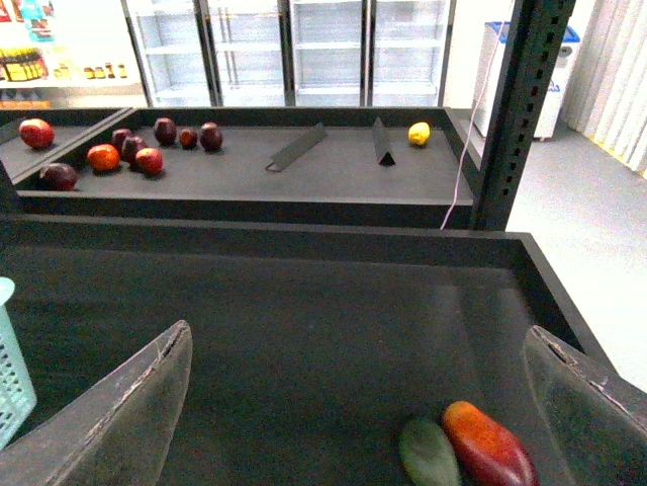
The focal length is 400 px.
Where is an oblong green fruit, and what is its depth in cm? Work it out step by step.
Pixel: (429, 454)
Endpoints: (402, 462), (451, 446)
Apparent span = sqrt((451 - 402)^2 + (462 - 446)^2) = 52 px
True span ≈ 5.9 cm
Distance from the camera = focal length * true span / apparent span = 400 * 5.9 / 52 = 45.4 cm
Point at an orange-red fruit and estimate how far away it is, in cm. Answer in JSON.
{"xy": [487, 444], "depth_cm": 45.1}
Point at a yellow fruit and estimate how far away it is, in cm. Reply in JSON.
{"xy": [419, 132], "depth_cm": 130.7}
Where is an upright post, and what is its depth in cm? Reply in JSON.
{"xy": [517, 111], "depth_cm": 65.5}
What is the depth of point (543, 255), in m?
0.719
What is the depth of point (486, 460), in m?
0.442
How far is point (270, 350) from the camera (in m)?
0.629
